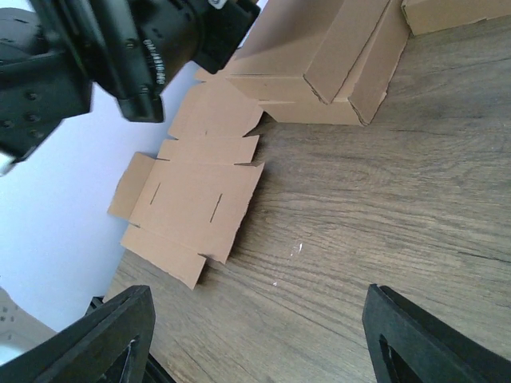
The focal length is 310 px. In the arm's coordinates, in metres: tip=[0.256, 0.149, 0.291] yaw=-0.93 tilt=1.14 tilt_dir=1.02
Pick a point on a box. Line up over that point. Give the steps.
Box: at (300, 51)
Where the gripper would land: (456, 361)
Offset right in the picture ≈ -0.049 m
Offset up in the picture ≈ 0.349 m
Picture right, in the arm's axes = (cos(yaw), sin(yaw)) = (cos(-0.93), sin(-0.93)) = (0.598, -0.802)
Picture up, in the arm's axes = (-sin(yaw), cos(yaw)) = (0.802, 0.598)
Move = offset right · picture right + offset up · picture up = -0.049 · (0.598, -0.802) + 0.349 · (0.802, 0.598) = (0.251, 0.248) m
Target = tip + move = (0.256, 0.149) + (0.251, 0.248) = (0.507, 0.397) m
Length of the move = √(0.251² + 0.248²) = 0.353 m
Lined up before the move (within 0.02 m)? 0.353 ≥ 0.02, so no
